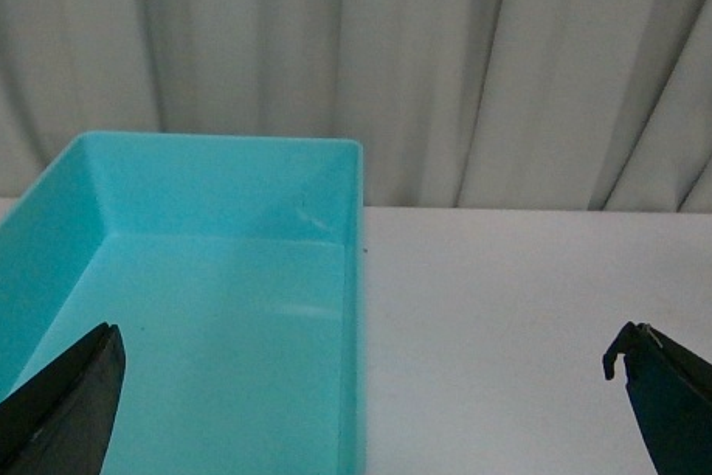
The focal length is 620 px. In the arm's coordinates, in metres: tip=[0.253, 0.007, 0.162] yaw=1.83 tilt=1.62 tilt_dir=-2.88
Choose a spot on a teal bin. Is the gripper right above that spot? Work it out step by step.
Teal bin: pixel (13, 345)
Spot straight below the gripper: below the picture
Gap right in the picture ≈ -0.200 m
Gap up in the picture ≈ 0.239 m
Picture right, in the arm's axes = (cos(yaw), sin(yaw)) = (cos(1.83), sin(1.83)) = (-0.256, 0.967)
Picture up, in the arm's axes = (-sin(yaw), cos(yaw)) = (-0.967, -0.256)
Move = gap right × picture right + gap up × picture up = -0.200 × (-0.256, 0.967) + 0.239 × (-0.967, -0.256) = (-0.180, -0.255) m
Target = tip + move = (0.253, 0.007) + (-0.180, -0.255) = (0.073, -0.248) m
Distance to move = √((-0.180)² + (-0.255)²) = 0.312 m
Lined up (within 0.02 m)? 0.312 ≥ 0.02, so no
